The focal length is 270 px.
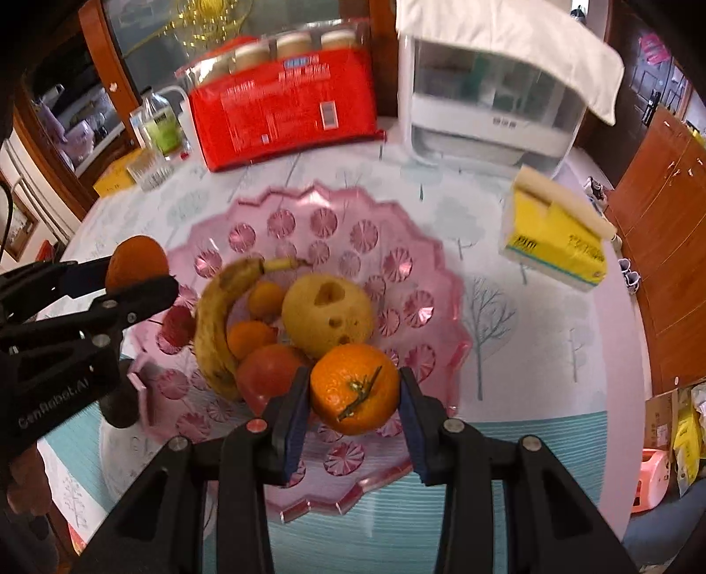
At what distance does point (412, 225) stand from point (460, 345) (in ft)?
0.343

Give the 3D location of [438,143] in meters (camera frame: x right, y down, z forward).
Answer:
(0.116, -0.221, 0.311)

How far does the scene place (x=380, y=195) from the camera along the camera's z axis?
0.320 meters

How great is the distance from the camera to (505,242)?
257 millimetres

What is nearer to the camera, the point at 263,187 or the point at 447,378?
the point at 447,378

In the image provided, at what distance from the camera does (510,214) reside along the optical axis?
25.5 centimetres

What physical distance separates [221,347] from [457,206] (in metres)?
0.305

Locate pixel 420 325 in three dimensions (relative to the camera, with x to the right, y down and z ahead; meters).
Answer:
(0.050, 0.016, 0.197)

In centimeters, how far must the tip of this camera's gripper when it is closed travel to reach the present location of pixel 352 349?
2.9

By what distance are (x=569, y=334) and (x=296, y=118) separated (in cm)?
45.1

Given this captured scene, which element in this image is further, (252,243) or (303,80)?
(303,80)

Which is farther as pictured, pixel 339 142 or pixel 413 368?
pixel 339 142

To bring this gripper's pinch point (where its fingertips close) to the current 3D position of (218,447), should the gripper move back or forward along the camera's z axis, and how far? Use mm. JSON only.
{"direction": "back", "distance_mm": 62}

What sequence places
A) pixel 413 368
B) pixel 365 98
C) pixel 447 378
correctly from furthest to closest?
pixel 365 98, pixel 413 368, pixel 447 378

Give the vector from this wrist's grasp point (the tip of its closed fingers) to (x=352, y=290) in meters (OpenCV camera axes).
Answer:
(-0.002, -0.046, 0.072)

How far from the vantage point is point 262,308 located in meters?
0.232

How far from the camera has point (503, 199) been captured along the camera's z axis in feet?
1.018

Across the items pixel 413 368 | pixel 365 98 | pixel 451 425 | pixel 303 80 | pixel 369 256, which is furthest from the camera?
pixel 365 98

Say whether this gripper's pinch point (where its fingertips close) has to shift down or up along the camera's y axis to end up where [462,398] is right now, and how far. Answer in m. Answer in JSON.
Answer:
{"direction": "down", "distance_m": 0.046}

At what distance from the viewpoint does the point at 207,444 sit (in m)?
0.068

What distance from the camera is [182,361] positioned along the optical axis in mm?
202

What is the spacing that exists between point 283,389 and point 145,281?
0.104 meters

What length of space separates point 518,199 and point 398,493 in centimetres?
31.3

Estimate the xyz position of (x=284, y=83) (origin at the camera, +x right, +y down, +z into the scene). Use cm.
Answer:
(-9.8, -31.3, 27.8)

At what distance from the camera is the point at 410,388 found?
3.78 inches

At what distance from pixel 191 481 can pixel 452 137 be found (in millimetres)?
403

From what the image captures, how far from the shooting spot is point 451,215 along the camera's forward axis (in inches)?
11.79
